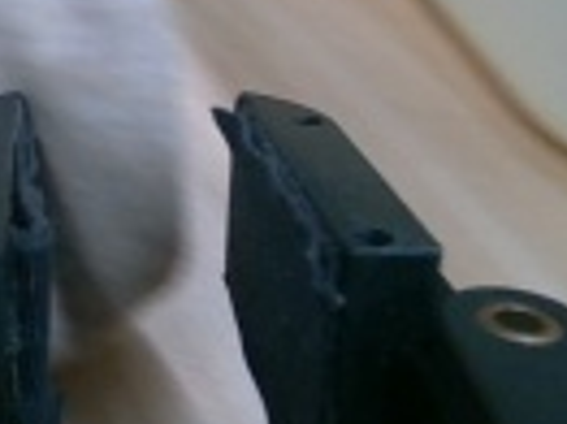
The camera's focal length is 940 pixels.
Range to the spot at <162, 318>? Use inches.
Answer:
5.0 in.
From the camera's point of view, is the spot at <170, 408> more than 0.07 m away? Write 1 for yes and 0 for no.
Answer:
1
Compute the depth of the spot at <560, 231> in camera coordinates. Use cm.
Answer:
15.4 cm.
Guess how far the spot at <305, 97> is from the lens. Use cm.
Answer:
14.9 cm.
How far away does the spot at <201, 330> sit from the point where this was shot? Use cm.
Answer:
12.8 cm.
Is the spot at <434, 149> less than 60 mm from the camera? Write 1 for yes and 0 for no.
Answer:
0
